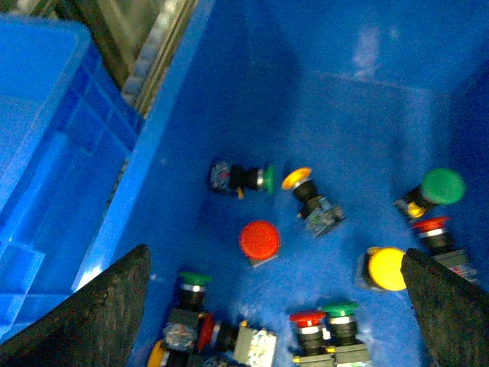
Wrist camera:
Question: When shrinking the frame from the left edge only, which survives the crop longest, the yellow button near <386, 267> or the red button near <260, 239>?
Answer: the yellow button

Question: A tight bounding box around the yellow button near <386, 267> must grow to also include the red button near <260, 239>. Which side edge has to be pushed outward, the right or left one?
Answer: left

